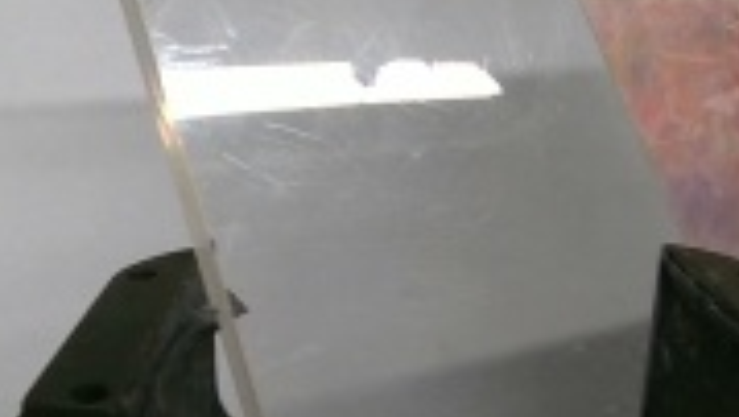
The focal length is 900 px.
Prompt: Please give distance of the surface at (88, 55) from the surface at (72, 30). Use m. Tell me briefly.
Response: Approximately 0.009 m.

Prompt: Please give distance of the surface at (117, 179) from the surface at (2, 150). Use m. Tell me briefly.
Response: Approximately 0.026 m.

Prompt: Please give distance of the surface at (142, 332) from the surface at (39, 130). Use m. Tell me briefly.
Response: Approximately 0.145 m.

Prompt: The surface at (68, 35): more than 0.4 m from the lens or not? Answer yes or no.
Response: no

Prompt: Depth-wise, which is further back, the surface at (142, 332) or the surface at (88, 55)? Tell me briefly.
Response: That would be the surface at (88, 55).

